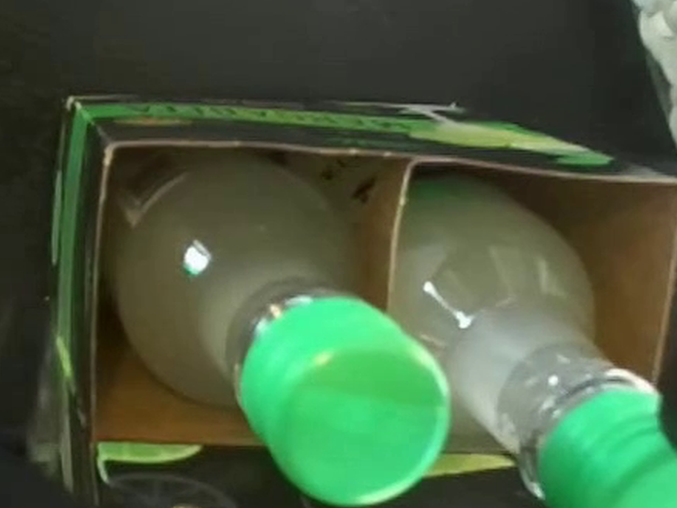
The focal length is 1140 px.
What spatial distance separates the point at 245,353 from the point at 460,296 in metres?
0.048

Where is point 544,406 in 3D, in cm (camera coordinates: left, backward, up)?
(-3.3, -19.3, -2.5)

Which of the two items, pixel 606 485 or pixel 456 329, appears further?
pixel 456 329

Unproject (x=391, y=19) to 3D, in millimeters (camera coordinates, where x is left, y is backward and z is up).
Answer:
(-14, -322, 66)

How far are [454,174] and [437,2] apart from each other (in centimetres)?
10.8

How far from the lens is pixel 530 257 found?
0.722 feet

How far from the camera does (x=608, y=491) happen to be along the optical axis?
0.582ft

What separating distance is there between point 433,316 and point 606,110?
6.28 inches

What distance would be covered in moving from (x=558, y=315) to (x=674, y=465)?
1.76 inches

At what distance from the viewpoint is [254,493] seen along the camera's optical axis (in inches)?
7.76

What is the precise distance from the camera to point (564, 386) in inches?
7.61

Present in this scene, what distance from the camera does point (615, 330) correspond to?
24.2 centimetres

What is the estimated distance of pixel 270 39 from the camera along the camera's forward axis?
1.025 feet

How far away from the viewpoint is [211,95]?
0.311m

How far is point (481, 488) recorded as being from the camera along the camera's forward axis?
0.702 feet

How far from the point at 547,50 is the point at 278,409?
0.203 metres

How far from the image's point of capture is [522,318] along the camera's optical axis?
211 mm

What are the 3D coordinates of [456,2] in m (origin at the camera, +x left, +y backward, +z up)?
(-0.032, -0.327, 0.071)

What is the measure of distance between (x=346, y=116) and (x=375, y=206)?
7.3cm
